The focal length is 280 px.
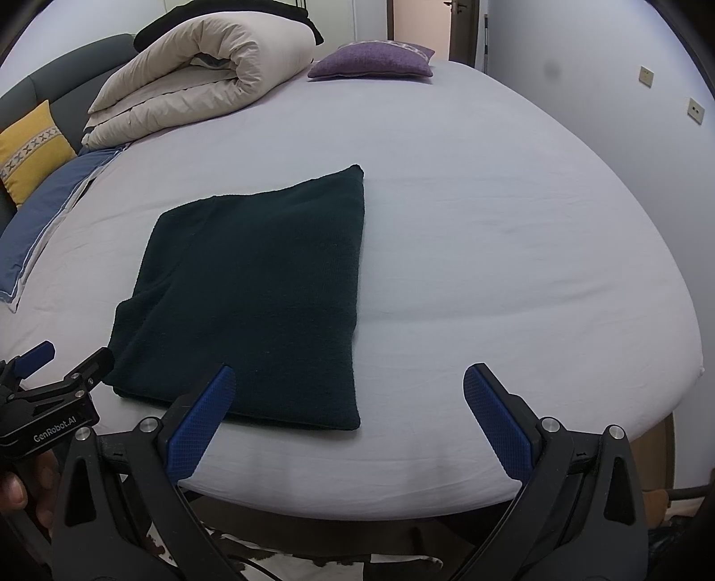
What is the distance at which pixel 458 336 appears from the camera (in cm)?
21.7

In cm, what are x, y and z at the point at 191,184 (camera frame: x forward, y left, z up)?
(38.9, 27.6, 18.3)

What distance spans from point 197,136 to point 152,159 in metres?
0.135

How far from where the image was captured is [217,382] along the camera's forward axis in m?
0.093

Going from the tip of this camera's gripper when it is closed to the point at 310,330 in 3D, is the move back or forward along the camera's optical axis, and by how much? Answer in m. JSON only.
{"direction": "forward", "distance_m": 0.066}

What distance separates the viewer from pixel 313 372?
0.180 meters

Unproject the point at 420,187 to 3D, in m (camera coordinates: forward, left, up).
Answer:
(0.330, -0.090, 0.133)

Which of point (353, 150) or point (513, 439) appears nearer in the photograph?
point (513, 439)

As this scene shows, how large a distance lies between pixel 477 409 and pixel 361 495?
11.9 cm

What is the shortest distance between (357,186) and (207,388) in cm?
27.3

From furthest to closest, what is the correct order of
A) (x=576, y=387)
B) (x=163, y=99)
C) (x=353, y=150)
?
(x=163, y=99)
(x=353, y=150)
(x=576, y=387)

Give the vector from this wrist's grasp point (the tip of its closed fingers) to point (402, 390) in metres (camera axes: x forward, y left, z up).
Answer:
(0.067, -0.038, -0.039)

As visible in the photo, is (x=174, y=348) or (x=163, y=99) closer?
(x=174, y=348)

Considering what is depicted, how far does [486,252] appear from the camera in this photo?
26.6cm

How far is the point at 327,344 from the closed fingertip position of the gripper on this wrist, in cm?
6.4

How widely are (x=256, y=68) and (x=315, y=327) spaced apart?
0.714 m

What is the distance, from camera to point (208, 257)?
0.244 metres

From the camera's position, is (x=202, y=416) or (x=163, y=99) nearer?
(x=202, y=416)

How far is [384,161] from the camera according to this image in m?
0.374

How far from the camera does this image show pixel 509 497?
14.0cm

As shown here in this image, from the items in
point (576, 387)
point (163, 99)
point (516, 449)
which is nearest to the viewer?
point (516, 449)

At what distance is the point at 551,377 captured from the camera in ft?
0.607

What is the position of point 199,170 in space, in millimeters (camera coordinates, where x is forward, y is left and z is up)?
(416, 280, 221)

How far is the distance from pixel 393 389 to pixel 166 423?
0.536 ft

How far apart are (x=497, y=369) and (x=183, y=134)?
0.858 metres

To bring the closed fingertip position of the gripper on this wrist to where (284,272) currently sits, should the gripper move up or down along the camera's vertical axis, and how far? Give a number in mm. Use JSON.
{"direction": "up", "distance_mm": 51}

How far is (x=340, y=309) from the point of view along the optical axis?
205 millimetres
